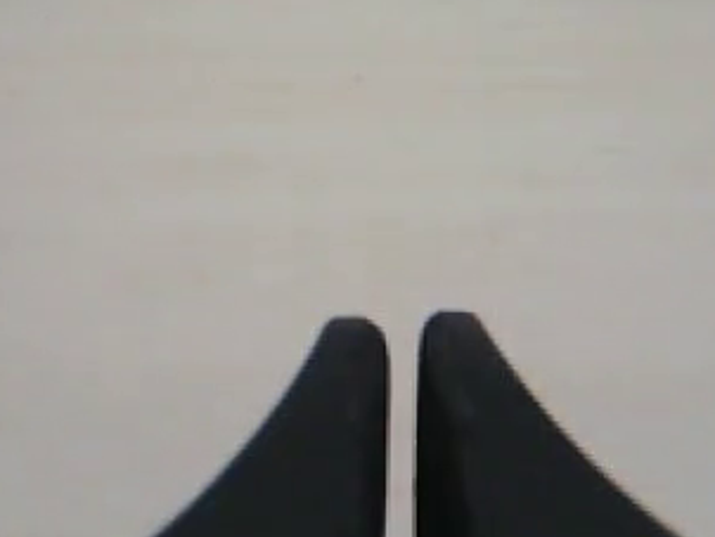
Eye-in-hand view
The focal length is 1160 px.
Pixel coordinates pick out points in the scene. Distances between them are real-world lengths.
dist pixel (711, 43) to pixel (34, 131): 363mm
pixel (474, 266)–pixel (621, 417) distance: 93mm
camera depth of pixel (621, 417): 404mm
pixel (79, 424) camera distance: 397mm
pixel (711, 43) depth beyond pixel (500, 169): 108mm
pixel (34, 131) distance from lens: 543mm
